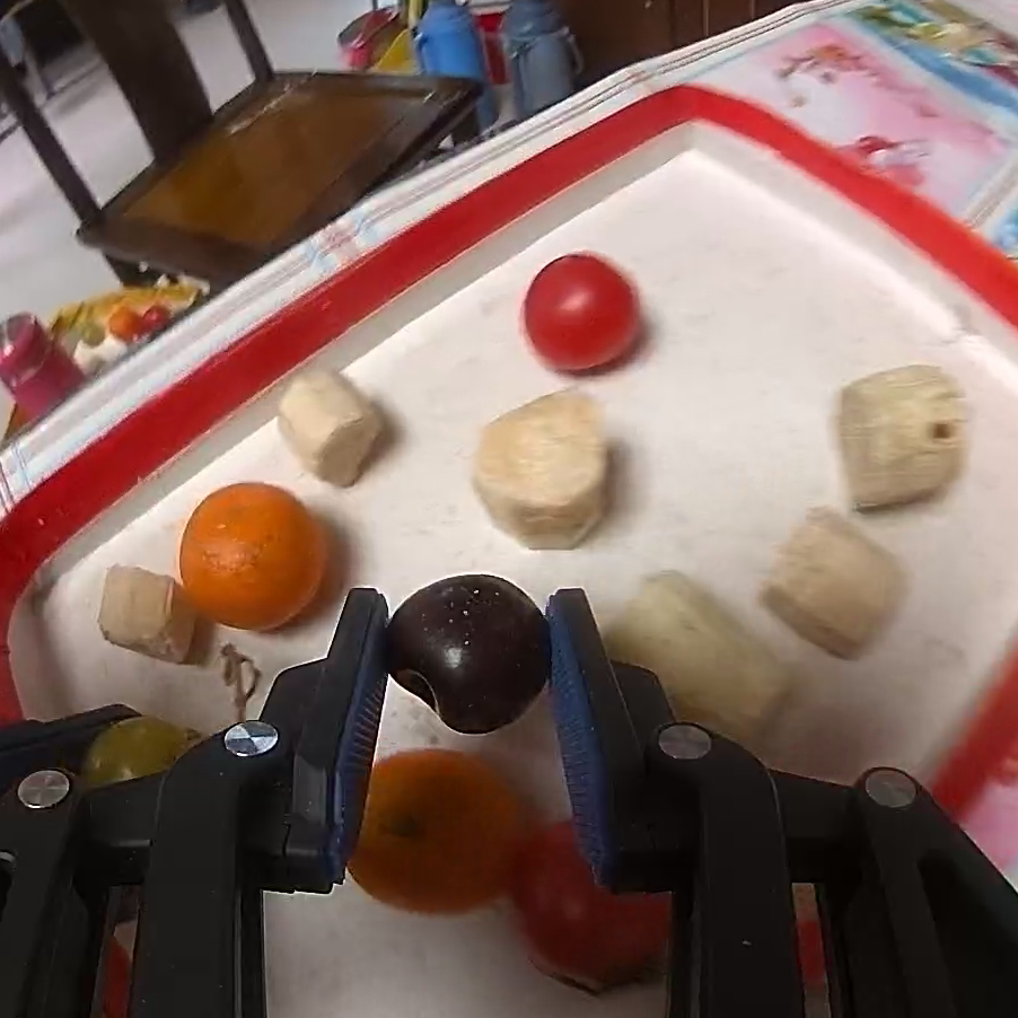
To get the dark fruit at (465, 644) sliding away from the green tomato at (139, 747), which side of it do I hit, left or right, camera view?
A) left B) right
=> A
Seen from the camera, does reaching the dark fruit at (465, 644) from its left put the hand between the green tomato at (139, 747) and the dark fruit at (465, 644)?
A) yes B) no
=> A
